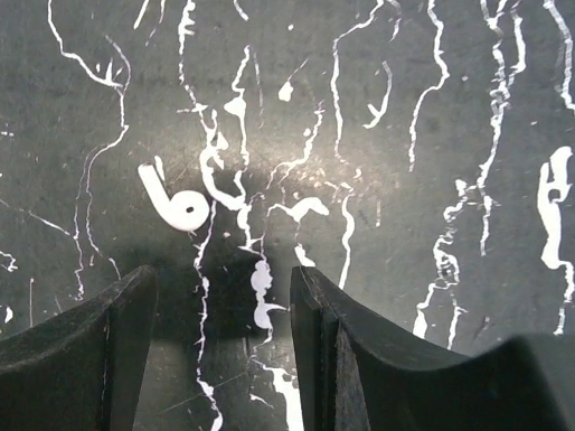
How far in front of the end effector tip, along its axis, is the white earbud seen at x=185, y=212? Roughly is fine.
4 centimeters

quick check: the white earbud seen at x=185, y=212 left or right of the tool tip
left

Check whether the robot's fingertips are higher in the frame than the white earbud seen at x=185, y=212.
no

